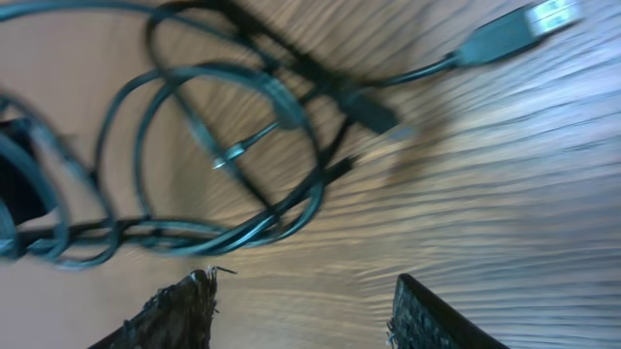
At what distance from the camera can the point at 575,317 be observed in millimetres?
133

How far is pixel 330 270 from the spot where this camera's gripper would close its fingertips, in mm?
146

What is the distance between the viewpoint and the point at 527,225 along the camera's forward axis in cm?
14.1

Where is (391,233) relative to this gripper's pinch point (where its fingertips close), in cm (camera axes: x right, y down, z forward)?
(5.1, 0.2, 9.8)

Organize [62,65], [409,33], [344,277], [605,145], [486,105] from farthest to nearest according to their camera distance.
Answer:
1. [62,65]
2. [344,277]
3. [409,33]
4. [486,105]
5. [605,145]

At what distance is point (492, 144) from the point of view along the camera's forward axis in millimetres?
147

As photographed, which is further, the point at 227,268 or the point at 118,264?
the point at 118,264

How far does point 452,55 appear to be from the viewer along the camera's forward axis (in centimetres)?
15.2

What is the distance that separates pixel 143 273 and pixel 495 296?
2.052 ft

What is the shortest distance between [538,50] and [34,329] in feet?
3.658

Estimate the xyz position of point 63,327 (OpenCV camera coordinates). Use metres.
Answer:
(-0.645, 0.409, 0.823)

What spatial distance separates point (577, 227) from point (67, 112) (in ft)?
3.278

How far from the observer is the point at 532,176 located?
13.8cm

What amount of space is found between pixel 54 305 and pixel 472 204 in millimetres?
1057

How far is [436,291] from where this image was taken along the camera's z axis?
0.581 ft

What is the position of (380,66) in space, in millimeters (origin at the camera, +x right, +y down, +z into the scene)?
(43, -62, 184)

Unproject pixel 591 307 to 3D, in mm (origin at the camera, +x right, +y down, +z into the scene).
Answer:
(117, 56, 129)

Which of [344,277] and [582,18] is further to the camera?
[344,277]

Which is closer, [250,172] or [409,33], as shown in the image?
[409,33]

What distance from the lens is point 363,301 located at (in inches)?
8.50

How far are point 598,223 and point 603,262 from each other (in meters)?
0.016

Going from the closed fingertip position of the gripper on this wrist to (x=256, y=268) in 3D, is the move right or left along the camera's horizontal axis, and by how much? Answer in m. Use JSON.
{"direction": "left", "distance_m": 0.050}

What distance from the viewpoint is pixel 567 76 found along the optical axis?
0.410ft

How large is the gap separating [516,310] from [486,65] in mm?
117

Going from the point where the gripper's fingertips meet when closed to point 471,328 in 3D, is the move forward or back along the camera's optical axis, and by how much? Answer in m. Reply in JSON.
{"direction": "back", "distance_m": 0.033}

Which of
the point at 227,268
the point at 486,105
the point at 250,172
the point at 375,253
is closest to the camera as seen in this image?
the point at 486,105

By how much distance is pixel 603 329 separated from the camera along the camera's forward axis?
0.418ft
